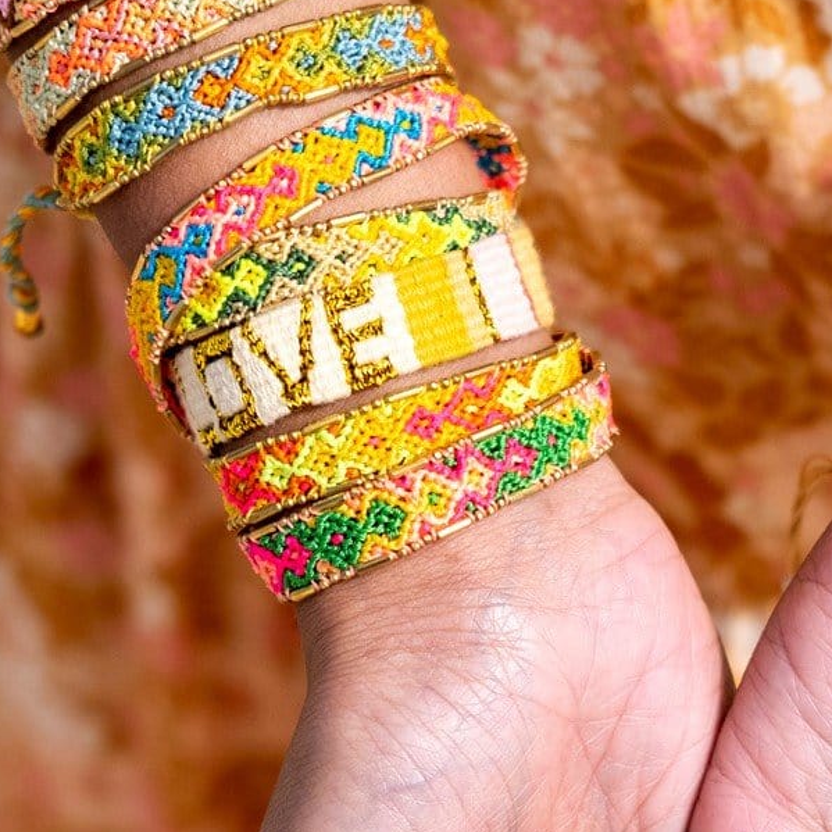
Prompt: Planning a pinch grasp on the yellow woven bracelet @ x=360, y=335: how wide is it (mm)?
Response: ~16 millimeters

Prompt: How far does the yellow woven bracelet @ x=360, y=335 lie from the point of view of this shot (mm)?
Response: ~366 millimeters

